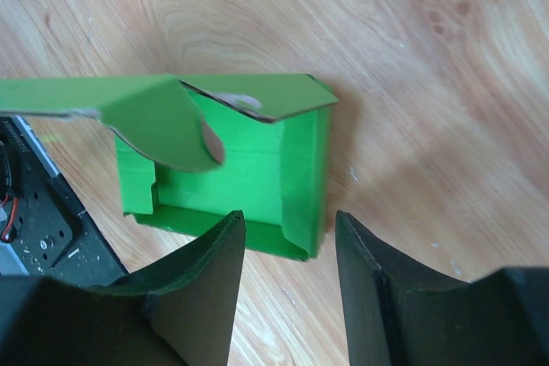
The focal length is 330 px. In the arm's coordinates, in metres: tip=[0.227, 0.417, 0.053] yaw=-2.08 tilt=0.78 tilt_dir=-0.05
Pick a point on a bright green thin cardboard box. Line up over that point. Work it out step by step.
Bright green thin cardboard box: at (168, 198)
Going straight down, the gripper lands at: (294, 209)
Offset right in the picture ≈ -0.095 m
Offset up in the picture ≈ -0.006 m (as if seen from straight overhead; perspective puts the point's pixel above the landing spot)
Picture right, in the arm's axes = (cos(yaw), sin(yaw)) = (cos(-2.08), sin(-2.08)) = (-0.487, -0.873)
Picture up, in the arm's axes = (-sin(yaw), cos(yaw)) = (0.873, -0.487)
Move = offset right * picture right + offset up * picture up = -0.095 * (-0.487, -0.873) + (-0.006) * (0.873, -0.487) = (0.041, 0.086) m
New position = tip + move = (0.227, 0.417) + (0.041, 0.086) = (0.268, 0.503) m
Distance to move = sqrt(0.041^2 + 0.086^2) = 0.095 m
Lined up before the move (within 0.02 m)? 0.095 >= 0.02, so no
